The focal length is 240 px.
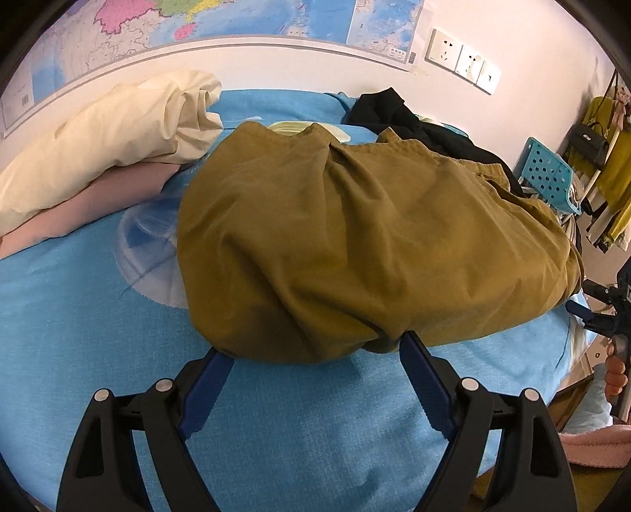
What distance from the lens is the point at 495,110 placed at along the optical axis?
410mm

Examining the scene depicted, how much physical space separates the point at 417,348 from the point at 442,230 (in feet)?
0.262

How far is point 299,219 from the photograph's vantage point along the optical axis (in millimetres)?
118

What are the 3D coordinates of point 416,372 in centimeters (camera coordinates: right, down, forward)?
(4.3, 4.4, 9.0)

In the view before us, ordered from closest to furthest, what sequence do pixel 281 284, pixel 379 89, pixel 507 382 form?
1. pixel 281 284
2. pixel 507 382
3. pixel 379 89

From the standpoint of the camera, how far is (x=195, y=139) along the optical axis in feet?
0.603

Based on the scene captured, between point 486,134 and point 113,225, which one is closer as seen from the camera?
point 113,225

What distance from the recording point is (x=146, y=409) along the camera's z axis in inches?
2.04

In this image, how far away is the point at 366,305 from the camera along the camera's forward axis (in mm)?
103

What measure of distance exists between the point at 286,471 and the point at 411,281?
11.7 centimetres

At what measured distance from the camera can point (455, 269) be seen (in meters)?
0.118

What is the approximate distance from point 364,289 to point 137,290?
5.99 inches

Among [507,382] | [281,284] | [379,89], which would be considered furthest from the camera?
[379,89]

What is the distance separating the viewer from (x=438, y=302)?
4.17 inches

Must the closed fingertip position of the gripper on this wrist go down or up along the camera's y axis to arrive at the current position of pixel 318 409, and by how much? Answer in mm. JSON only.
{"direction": "down", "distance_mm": 42}

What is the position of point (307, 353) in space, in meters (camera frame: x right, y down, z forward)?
(-0.004, 0.042, 0.114)

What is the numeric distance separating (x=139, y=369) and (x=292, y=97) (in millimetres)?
446

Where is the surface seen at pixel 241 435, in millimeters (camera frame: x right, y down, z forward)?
(-39, 87, 101)

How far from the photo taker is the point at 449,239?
0.130 meters

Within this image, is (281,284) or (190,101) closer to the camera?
(281,284)

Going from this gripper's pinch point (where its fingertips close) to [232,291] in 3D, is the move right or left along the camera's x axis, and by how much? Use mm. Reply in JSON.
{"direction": "left", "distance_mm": 37}

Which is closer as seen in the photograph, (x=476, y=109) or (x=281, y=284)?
(x=281, y=284)

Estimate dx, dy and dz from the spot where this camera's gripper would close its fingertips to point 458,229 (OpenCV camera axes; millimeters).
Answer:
(93, -60, 6)

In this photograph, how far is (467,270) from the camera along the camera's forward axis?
119mm

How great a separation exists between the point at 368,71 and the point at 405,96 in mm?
104

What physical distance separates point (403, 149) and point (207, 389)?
295 mm

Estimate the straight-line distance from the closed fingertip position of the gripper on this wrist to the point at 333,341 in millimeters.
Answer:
28
